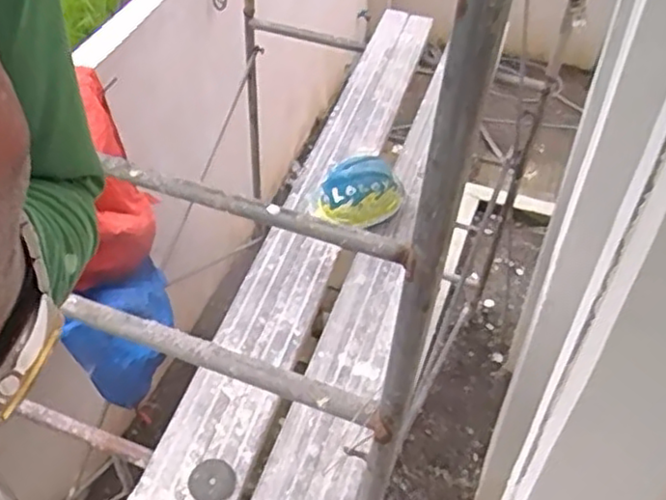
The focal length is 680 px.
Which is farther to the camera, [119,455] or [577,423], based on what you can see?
[119,455]

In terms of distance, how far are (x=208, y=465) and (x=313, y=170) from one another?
3.361 feet

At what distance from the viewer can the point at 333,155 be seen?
2264 millimetres

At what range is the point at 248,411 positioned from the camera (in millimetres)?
1554

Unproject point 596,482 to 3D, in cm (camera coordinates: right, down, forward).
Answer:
(38.6, 34.1, 103.6)

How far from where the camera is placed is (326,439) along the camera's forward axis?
4.975 feet

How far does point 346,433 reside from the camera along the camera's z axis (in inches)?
60.03

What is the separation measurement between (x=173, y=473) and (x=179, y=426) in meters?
0.110

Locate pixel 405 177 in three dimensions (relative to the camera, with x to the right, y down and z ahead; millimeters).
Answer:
(230, -233, 2173)

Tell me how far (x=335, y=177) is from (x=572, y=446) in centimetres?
109.0

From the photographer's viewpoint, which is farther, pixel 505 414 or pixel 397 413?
pixel 505 414

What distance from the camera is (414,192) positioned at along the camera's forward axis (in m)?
2.099

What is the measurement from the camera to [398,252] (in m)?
0.778

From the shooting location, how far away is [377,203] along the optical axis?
1.914 m

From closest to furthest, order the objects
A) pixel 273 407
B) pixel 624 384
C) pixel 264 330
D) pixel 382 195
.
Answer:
pixel 624 384 → pixel 273 407 → pixel 264 330 → pixel 382 195

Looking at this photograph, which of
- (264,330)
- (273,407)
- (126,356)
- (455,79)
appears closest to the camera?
(455,79)

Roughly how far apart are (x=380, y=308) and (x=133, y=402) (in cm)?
130.3

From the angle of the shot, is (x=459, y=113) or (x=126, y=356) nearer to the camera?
(x=459, y=113)

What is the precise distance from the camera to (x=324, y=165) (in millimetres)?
2169

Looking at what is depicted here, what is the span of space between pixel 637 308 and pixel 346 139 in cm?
154.4

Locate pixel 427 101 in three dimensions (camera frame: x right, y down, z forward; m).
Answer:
(0.317, -0.504, 2.313)

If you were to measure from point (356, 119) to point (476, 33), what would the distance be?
75.69 inches

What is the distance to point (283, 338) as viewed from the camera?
5.657 ft
